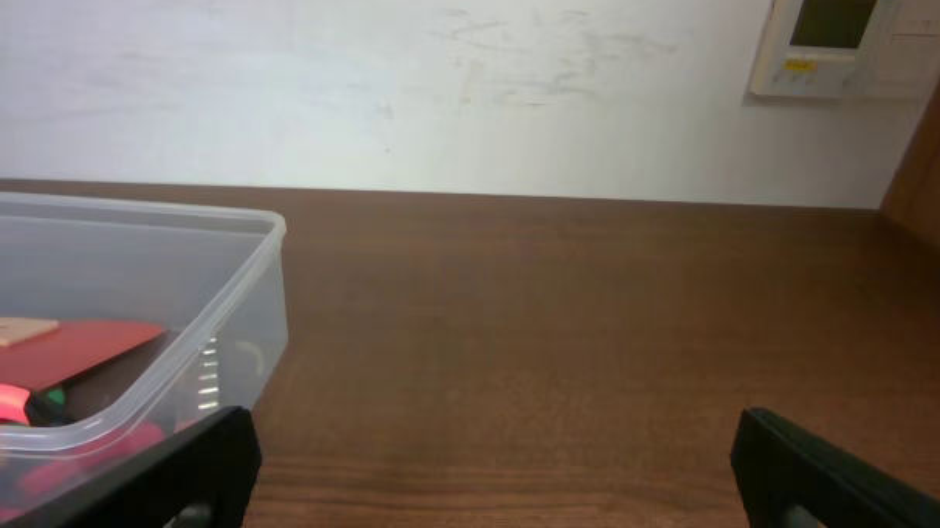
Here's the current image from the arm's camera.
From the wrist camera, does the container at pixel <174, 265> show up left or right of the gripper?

left

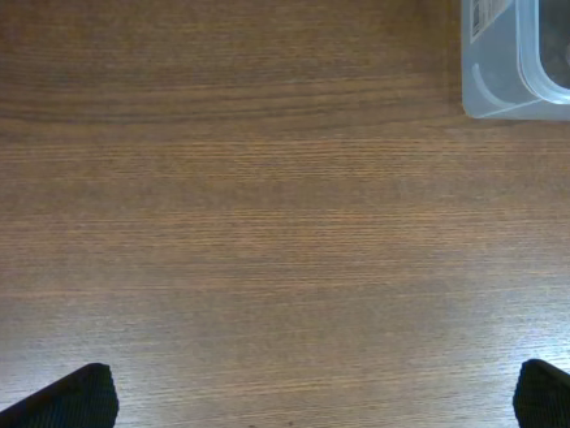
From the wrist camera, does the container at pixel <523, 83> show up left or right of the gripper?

right

